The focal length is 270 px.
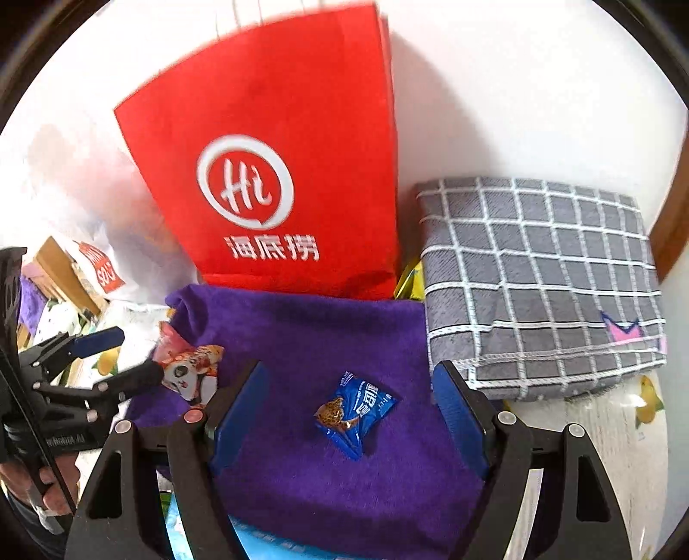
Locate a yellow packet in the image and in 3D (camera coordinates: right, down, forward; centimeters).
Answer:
(409, 280), at (5.8, -1.2, 25.2)

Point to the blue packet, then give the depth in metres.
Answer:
[355,412], 0.194 metres

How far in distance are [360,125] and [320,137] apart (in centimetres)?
2.7

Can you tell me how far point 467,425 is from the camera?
0.07m

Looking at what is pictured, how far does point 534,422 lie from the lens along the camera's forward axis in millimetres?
173

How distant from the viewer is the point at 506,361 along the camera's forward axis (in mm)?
168

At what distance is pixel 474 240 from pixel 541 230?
89 millimetres

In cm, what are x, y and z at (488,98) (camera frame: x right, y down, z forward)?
(13.8, -19.3, 18.4)

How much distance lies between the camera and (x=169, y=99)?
120 millimetres

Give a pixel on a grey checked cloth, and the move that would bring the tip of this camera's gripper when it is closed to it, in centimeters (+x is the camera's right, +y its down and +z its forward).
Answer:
[538, 280], offset (17.6, -4.8, 7.4)

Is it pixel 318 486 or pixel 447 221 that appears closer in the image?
pixel 318 486

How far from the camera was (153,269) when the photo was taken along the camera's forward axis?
259 millimetres

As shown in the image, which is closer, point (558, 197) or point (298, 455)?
point (298, 455)

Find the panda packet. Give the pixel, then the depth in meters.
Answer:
(190,371), 0.201 meters

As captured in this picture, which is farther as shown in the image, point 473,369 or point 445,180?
point 445,180

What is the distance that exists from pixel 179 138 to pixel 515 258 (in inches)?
12.20

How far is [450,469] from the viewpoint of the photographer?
0.519ft

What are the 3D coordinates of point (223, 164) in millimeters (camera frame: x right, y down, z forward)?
(-93, -96, 165)

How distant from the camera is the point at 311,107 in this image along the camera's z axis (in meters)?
0.13

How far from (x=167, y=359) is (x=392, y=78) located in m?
0.34

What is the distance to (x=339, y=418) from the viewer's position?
0.19 meters
